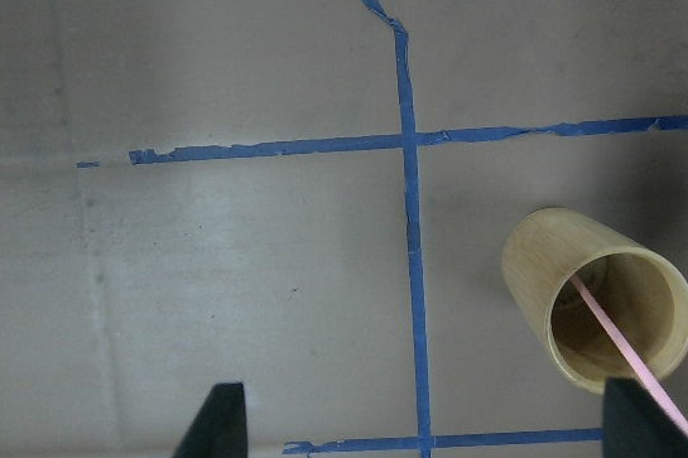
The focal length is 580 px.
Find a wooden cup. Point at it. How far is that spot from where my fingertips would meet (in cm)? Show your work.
Where the fingertips would meet: at (421, 397), depth ≈ 16.0 cm
Wooden cup: at (643, 292), depth ≈ 36.3 cm
Forward = object depth - fingertip depth = 36.3 - 16.0 = 20.3 cm
Right of the fingertips ≈ 15.2 cm
Down from the fingertips ≈ 1.1 cm
Total distance = √(forward² + right² + down²) = √(20.3² + 15.2² + 1.1²) = 25.4 cm
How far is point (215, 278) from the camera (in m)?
0.446
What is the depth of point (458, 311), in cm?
44.4
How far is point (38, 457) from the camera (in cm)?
47.0
